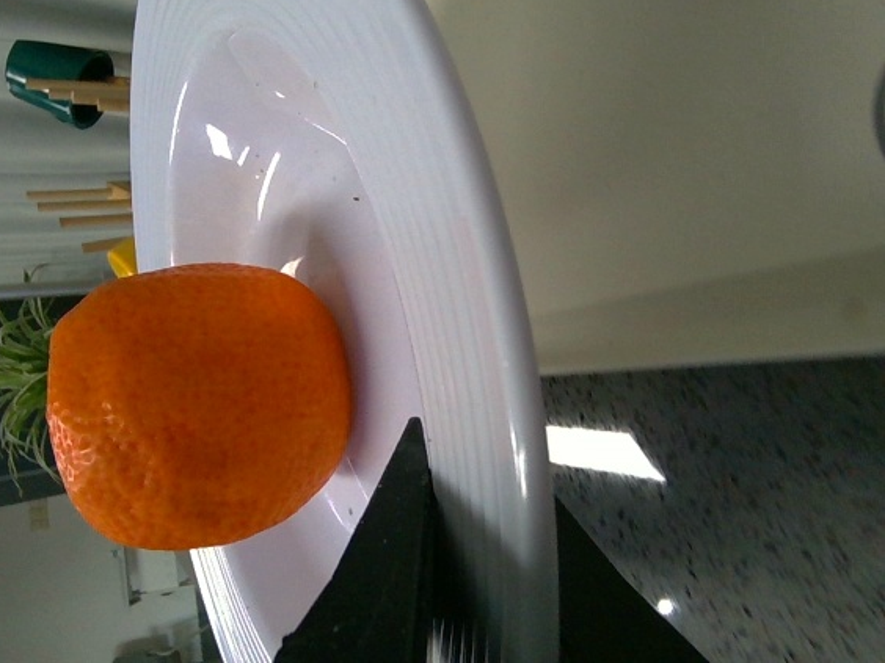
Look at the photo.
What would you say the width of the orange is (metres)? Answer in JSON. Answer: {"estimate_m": 0.063}
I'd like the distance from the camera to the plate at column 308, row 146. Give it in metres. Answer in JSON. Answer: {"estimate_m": 0.148}
